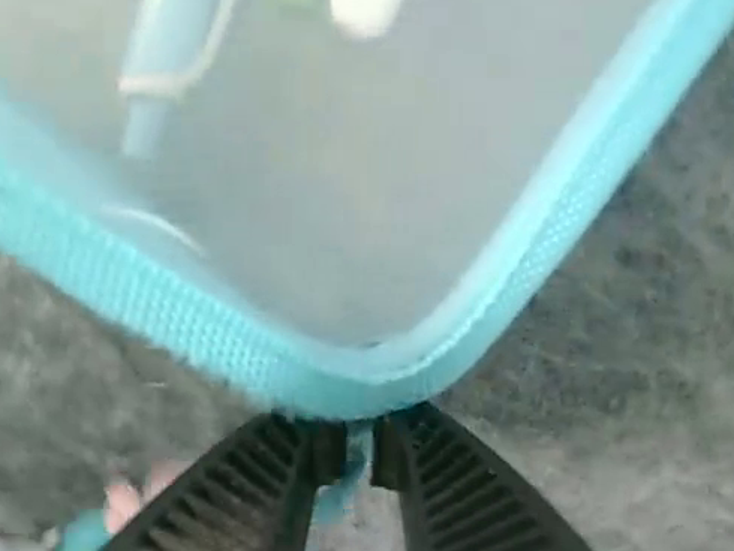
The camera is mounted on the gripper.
**Estimate how far from the lens point (478,232) is.**
0.141 metres.

**Can you tell how far point (468,66) is from the camera?**
0.138 metres.

**Now find how far point (153,74) is from point (685,467).**
0.140 metres.

**Kindly provide the distance between point (478,232) and point (468,66).**
0.034 metres.

**If you stretched a string from point (141,129) straight to point (351,177), how long would it be?**
0.046 metres.

**Compute the depth of point (141,129) in camera coordinates.**
0.146 metres.

**what depth is point (153,74) at**
0.144 metres.

**depth from camera for point (685,467)**
0.143 metres.

